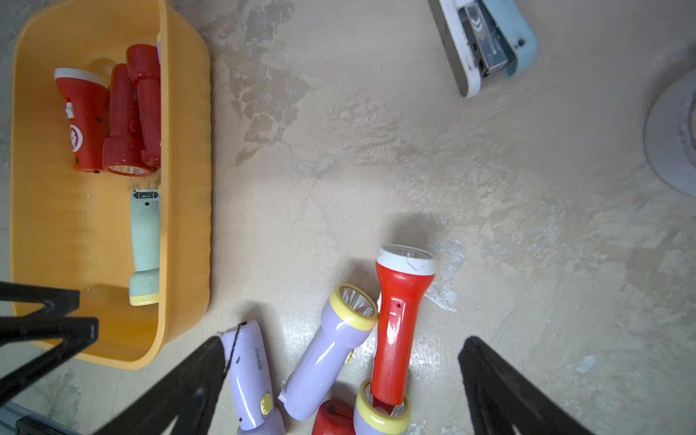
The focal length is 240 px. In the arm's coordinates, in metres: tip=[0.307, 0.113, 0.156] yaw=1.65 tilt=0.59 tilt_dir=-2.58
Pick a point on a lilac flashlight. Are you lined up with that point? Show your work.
Lilac flashlight: pixel (349, 313)
Where the gripper would land: (384, 291)
Error right in the picture ≈ -0.028 m
Error up in the picture ≈ -0.018 m
Picture right, in the arm's axes = (cos(yaw), sin(yaw)) = (cos(1.65), sin(1.65)) = (-0.079, 0.997)
Picture up, in the arm's axes = (-sin(yaw), cos(yaw)) = (-0.997, -0.079)
Move = error right × picture right + error up × picture up = -0.028 × (-0.079, 0.997) + (-0.018) × (-0.997, -0.079) = (0.020, -0.026) m
Target = tip + move = (0.307, 0.113) + (0.020, -0.026) = (0.327, 0.087) m
Distance to move = √(0.020² + (-0.026)²) = 0.033 m
Lined up (within 0.02 m)? 0.033 ≥ 0.02, so no
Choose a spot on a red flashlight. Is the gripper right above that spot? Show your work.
Red flashlight: pixel (141, 55)
Where the gripper would land: (384, 291)
Error right in the picture ≈ -0.260 m
Error up in the picture ≈ 0.221 m
Picture right, in the arm's axes = (cos(yaw), sin(yaw)) = (cos(1.65), sin(1.65)) = (-0.079, 0.997)
Picture up, in the arm's axes = (-sin(yaw), cos(yaw)) = (-0.997, -0.079)
Move = error right × picture right + error up × picture up = -0.260 × (-0.079, 0.997) + 0.221 × (-0.997, -0.079) = (-0.200, -0.277) m
Target = tip + move = (0.307, 0.113) + (-0.200, -0.277) = (0.107, -0.164) m
Distance to move = √((-0.200)² + (-0.277)²) = 0.342 m
Lined up (within 0.02 m)? 0.342 ≥ 0.02, so no
